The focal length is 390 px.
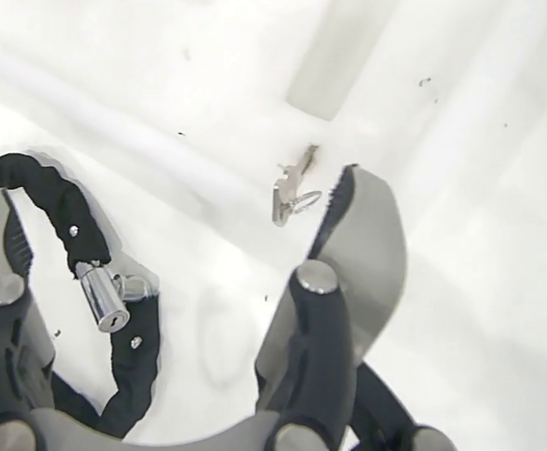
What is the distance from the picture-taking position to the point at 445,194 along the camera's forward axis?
201mm

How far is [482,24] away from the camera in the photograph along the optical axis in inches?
6.04

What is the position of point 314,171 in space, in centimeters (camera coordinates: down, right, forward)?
(-2.4, 1.7, 17.4)

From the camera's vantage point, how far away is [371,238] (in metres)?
0.103

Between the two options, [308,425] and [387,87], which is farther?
[387,87]

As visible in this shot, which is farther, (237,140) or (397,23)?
(237,140)

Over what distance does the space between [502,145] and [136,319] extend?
0.706 ft

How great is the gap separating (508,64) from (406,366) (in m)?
0.153

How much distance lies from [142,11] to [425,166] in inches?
5.95

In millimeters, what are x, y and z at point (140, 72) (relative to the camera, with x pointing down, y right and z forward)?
(-76, -65, 177)

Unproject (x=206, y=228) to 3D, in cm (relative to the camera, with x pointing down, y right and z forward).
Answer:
(0.1, -4.1, 23.2)

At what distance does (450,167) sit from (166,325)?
0.187 meters

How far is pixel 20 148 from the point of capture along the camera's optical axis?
0.796 ft

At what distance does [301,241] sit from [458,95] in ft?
0.329

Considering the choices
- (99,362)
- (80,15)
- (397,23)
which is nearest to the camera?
(397,23)

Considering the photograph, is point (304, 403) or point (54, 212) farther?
point (54, 212)

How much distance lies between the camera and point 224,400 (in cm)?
26.3

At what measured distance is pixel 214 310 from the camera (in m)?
0.246

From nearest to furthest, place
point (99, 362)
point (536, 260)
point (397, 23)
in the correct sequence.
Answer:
point (397, 23) < point (536, 260) < point (99, 362)

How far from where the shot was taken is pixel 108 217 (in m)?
0.243

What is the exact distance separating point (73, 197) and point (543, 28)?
25.5 centimetres

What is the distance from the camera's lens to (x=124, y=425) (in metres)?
0.262

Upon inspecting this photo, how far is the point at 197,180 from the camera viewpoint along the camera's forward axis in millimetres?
185
